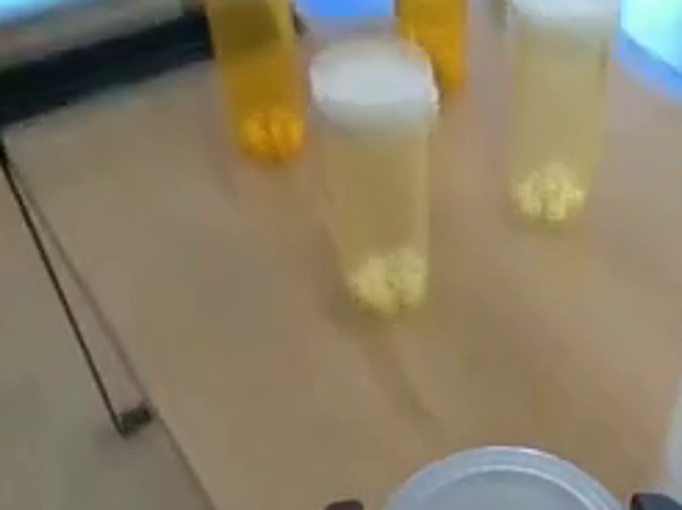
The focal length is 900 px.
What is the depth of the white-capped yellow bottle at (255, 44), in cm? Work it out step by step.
Actual size ≈ 2.2 cm
Opposite edges: (214, 49), (294, 41)
Size in the image = √((294 - 214)² + (49 - 41)²) = 80 px
Depth = focal length × actual size / size in the image = 900 × 2.2 / 80 = 24.8 cm
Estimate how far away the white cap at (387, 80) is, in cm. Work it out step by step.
Actual size ≈ 2.5 cm
Opposite edges: (312, 84), (431, 78)
Size in the image = √((431 - 312)² + (84 - 78)²) = 119 px
Depth = focal length × actual size / size in the image = 900 × 2.5 / 119 = 18.9 cm
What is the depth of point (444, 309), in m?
0.228
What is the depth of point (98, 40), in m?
0.594
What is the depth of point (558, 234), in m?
0.246
